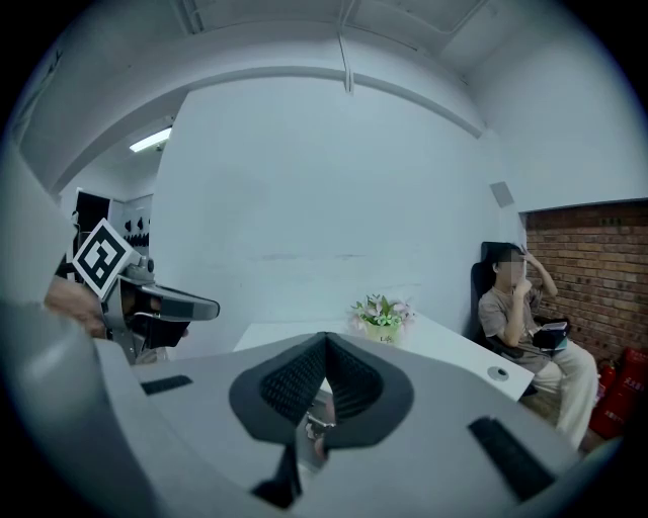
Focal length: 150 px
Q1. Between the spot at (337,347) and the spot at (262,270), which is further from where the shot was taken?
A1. the spot at (262,270)

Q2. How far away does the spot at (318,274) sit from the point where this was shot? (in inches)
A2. ~25.6 in

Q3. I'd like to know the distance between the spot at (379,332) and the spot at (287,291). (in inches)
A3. ~15.6 in

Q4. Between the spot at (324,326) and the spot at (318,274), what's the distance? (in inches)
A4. ~8.8 in

